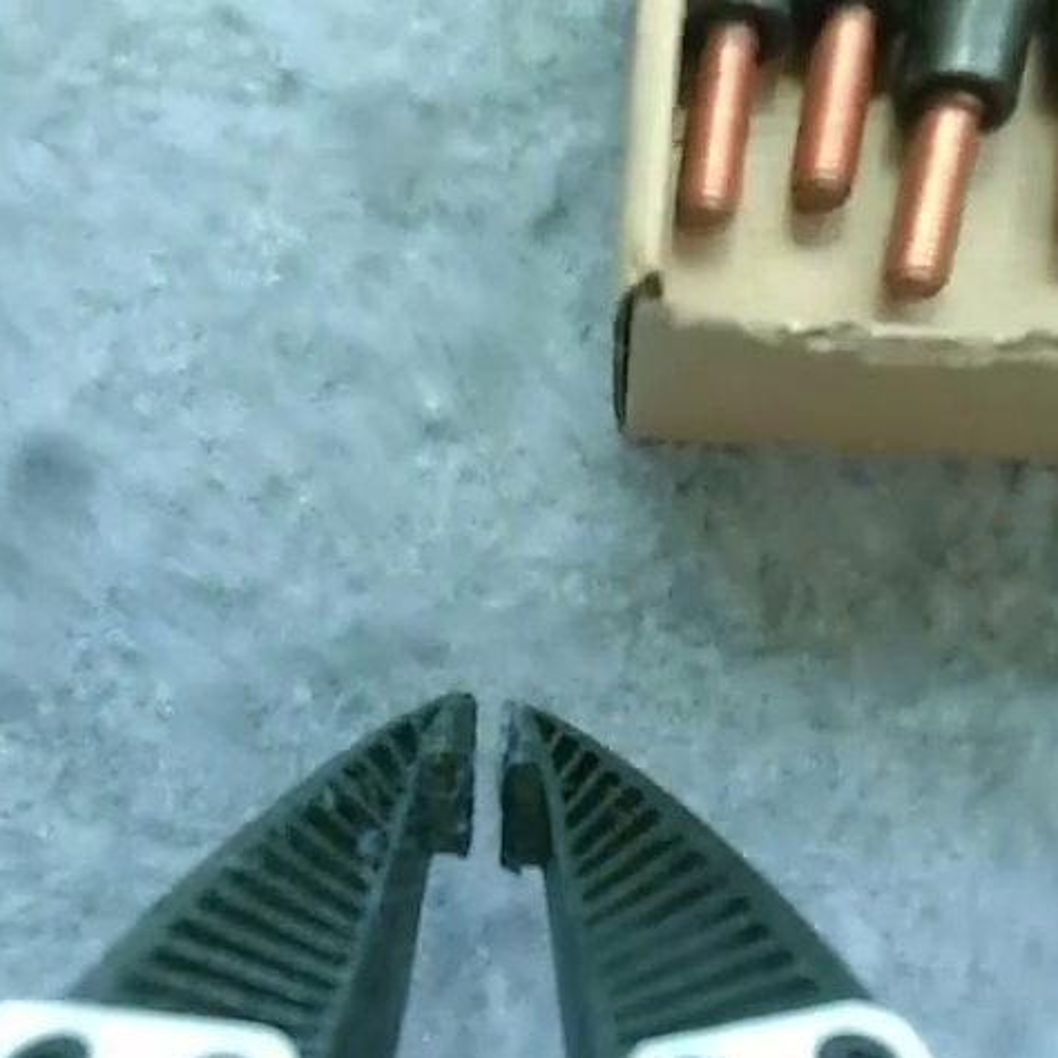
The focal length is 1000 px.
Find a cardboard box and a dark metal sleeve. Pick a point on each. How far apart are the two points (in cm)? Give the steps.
Cardboard box: at (755, 333), depth ≈ 10.3 cm
Dark metal sleeve: at (967, 45), depth ≈ 14.5 cm
Offset across the image ≈ 6.3 cm
Depth offset = 14.5 − 10.3 = 4.2 cm
Distance = √(offset across the image² + depth offset²) = √(6.3² + 4.2²) = 7.6 cm
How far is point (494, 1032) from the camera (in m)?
0.14
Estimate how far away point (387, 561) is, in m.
0.15
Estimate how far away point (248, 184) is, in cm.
16.5
